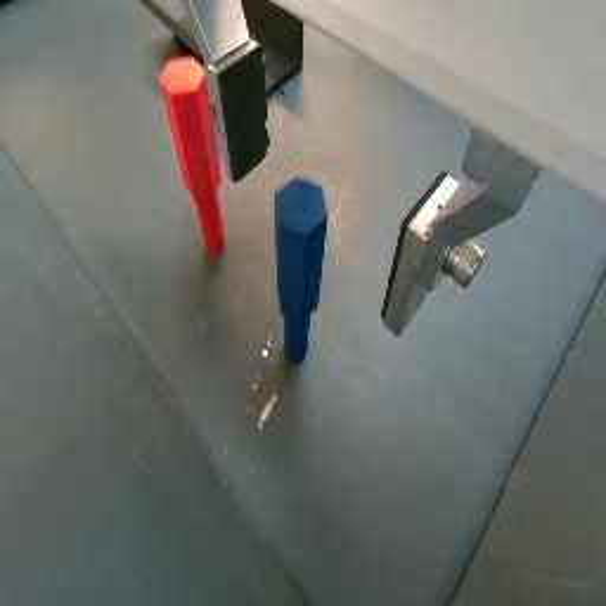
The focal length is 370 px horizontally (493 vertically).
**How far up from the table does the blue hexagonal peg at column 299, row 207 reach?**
About 10.1 cm

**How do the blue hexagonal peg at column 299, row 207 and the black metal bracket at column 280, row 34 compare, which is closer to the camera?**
The blue hexagonal peg

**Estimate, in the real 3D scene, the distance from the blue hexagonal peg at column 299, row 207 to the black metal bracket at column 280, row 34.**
About 24.2 cm

